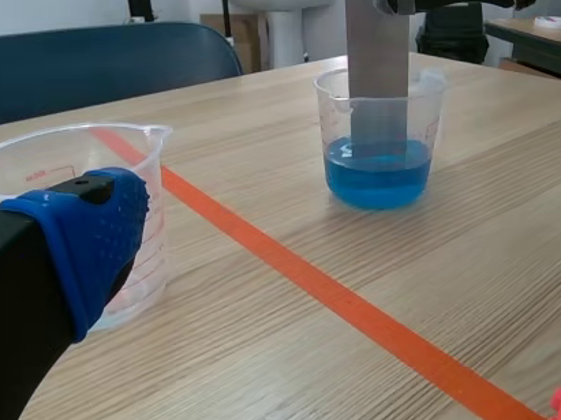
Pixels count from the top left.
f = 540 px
**Say how far the surface at column 462, row 322 is from the surface at column 27, row 160. (in inches)**
Approx. 9.7 inches

**Say how far the surface at column 392, row 64 is from the surface at column 429, row 276. (in inches)**
Approx. 5.9 inches

**Say how far the surface at column 550, row 246 is from the surface at column 272, row 124. (in inches)**
Approx. 12.6 inches

